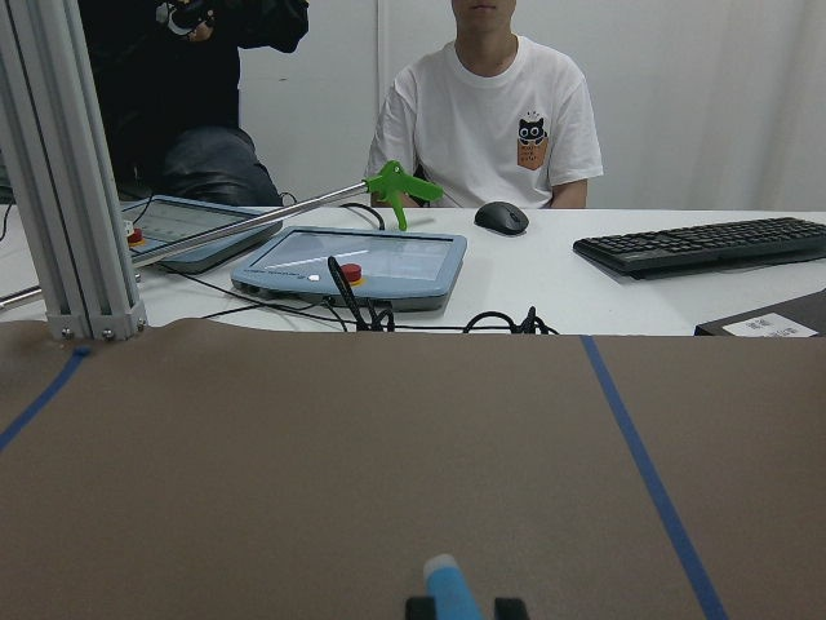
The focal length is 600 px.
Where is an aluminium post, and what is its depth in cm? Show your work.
Position in the image: (63, 168)
Edge pixels: (11, 181), (109, 159)
Apparent size = sqrt((109 - 11)**2 + (181 - 159)**2) = 100 px
Physical size ~ 6.8 cm
Depth = focal length * physical size / apparent size = 600 * 6.8 / 100 = 40.8 cm
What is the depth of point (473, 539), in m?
0.310
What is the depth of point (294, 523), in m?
0.319
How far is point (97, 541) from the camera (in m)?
0.306
